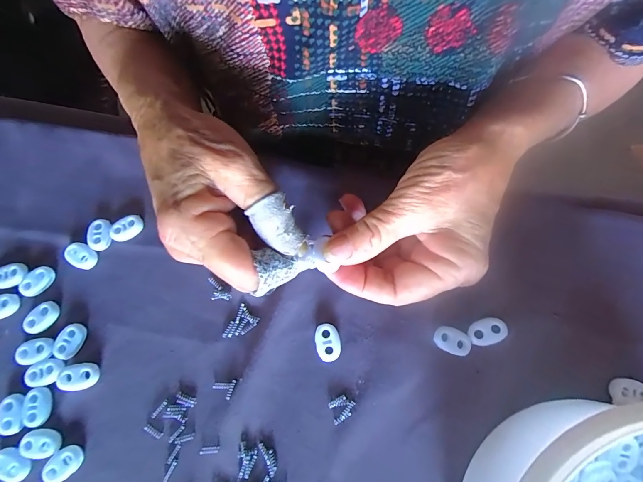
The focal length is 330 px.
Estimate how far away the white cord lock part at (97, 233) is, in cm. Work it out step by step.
Endpoints: (98, 219), (98, 251)
Real size ≈ 2.3 cm
Size in pixels = 251 - 219 = 32 px
Depth = focal length · real size / size in pixels = 330 · 2.3 / 32 = 23.7 cm
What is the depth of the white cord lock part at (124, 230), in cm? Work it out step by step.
Endpoints: (110, 236), (143, 220)
Real size ≈ 2.6 cm
Size in pixels = √((143 - 110)² + (236 - 220)²) = 37 px
Depth = focal length · real size / size in pixels = 330 · 2.6 / 37 = 23.2 cm
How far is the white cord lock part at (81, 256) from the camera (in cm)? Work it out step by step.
Endpoints: (63, 256), (98, 256)
Real size ≈ 2.4 cm
Size in pixels = 98 - 63 = 35 px
Depth = focal length · real size / size in pixels = 330 · 2.4 / 35 = 22.6 cm
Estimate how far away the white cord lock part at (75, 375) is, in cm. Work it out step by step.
Endpoints: (56, 380), (100, 373)
Real size ≈ 2.8 cm
Size in pixels = √((100 - 56)² + (380 - 373)²) = 45 px
Depth = focal length · real size / size in pixels = 330 · 2.8 / 45 = 20.5 cm
